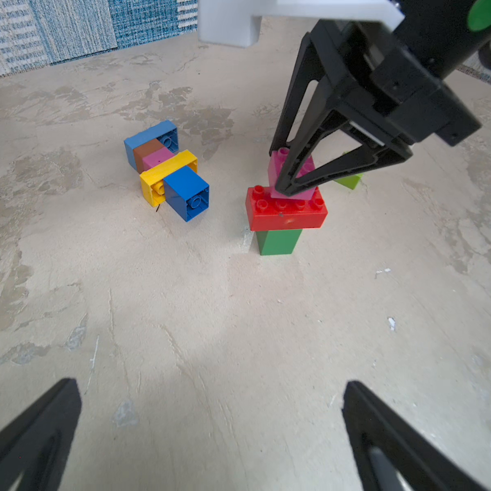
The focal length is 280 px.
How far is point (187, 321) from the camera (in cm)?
22.6
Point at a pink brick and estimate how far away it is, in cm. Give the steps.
Position in the image: (163, 154)
Edge pixels: (142, 165), (170, 150)
Apparent span = sqrt((170 - 142)**2 + (165 - 150)**2) = 32 px
Real span ~ 3.3 cm
Distance from the camera = focal length * real span / apparent span = 280 * 3.3 / 32 = 28.9 cm
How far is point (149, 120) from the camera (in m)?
0.380
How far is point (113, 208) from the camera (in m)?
0.291
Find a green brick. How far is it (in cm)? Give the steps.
Position in the image: (277, 241)
Edge pixels: (258, 243), (296, 241)
Apparent span = sqrt((296 - 258)**2 + (243 - 241)**2) = 38 px
Real span ~ 3.5 cm
Distance from the camera = focal length * real span / apparent span = 280 * 3.5 / 38 = 25.8 cm
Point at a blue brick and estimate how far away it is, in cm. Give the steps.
Position in the image: (187, 191)
Edge pixels: (170, 174), (204, 210)
Apparent span = sqrt((204 - 170)**2 + (210 - 174)**2) = 50 px
Real span ~ 4.9 cm
Distance from the camera = focal length * real span / apparent span = 280 * 4.9 / 50 = 27.4 cm
